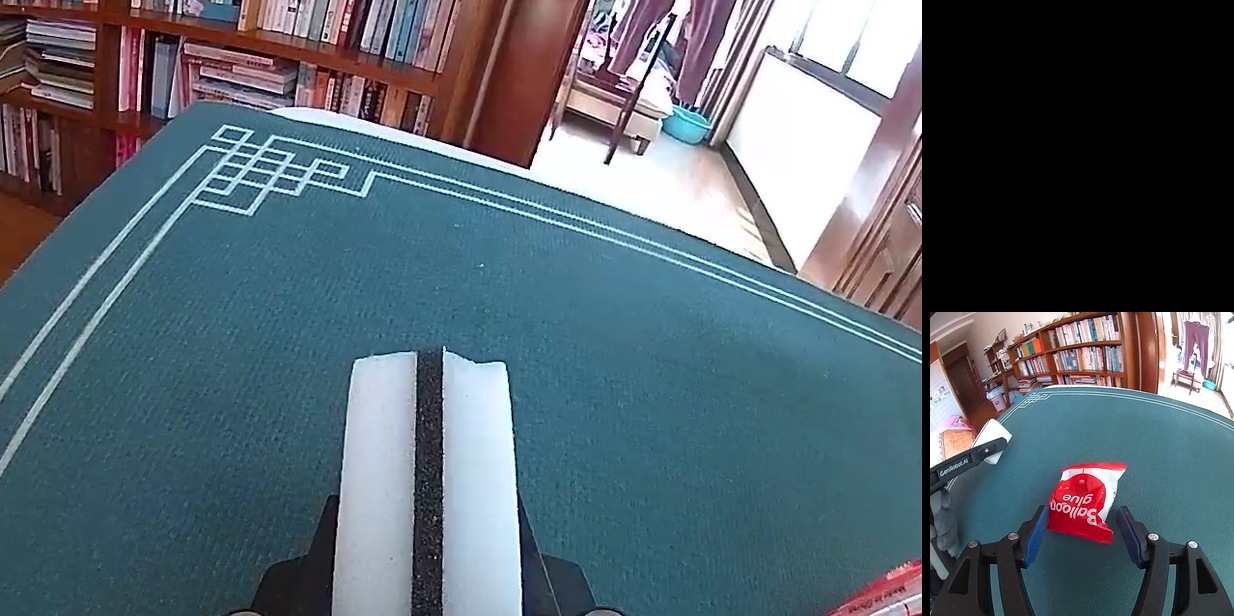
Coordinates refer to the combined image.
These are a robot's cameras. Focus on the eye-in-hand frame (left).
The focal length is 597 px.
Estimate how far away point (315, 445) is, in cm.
16.3
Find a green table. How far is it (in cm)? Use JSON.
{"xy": [715, 374], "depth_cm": 23.0}
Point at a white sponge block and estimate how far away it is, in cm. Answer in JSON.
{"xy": [426, 507], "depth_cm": 9.0}
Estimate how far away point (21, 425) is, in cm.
14.0
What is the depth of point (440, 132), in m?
0.995
